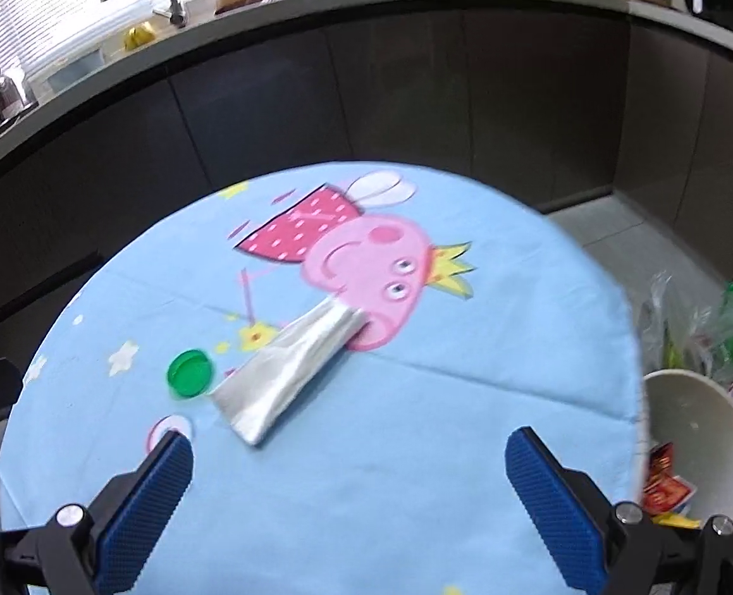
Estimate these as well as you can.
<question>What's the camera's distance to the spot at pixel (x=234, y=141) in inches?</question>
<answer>30.5 inches</answer>
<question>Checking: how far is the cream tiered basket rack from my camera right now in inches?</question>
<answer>Cream tiered basket rack not found</answer>
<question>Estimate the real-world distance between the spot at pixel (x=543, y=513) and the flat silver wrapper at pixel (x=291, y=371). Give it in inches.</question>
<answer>7.1 inches</answer>
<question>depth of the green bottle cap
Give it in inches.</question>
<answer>10.3 inches</answer>
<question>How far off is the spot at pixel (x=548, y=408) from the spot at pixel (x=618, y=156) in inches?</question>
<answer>56.7 inches</answer>
